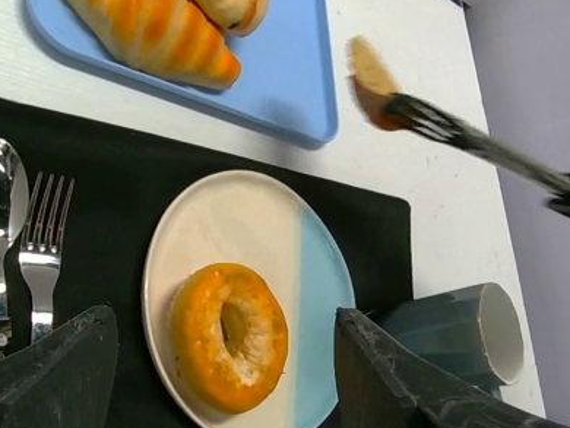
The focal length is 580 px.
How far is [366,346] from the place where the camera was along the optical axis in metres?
0.111

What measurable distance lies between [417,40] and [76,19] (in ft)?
1.662

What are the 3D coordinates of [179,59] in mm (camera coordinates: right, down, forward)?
(-78, -112, 422)

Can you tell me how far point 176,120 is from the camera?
1.460ft

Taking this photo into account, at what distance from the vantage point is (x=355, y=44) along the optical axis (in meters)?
0.461

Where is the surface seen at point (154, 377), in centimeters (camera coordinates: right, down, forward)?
(-8.4, 10.5, 35.6)

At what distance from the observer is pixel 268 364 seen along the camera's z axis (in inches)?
14.76

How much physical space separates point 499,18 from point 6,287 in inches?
34.79

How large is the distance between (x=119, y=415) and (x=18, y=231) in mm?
125

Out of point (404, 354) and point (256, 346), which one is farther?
point (256, 346)

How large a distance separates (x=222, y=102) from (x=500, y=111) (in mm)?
591

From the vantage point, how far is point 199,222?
16.29 inches

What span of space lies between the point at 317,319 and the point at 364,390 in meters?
0.368

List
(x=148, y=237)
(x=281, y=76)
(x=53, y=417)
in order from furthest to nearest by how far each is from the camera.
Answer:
(x=281, y=76) > (x=148, y=237) > (x=53, y=417)

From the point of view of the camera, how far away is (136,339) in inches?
13.96

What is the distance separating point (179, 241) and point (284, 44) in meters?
0.260

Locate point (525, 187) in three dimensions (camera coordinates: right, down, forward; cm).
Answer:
(35.6, -3.8, 88.2)

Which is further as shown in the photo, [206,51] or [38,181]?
[206,51]

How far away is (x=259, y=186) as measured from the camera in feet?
1.525

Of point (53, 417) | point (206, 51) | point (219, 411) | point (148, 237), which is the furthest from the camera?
point (206, 51)

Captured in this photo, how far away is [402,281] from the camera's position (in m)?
0.577

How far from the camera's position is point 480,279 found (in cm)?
72.3

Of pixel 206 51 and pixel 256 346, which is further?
pixel 206 51
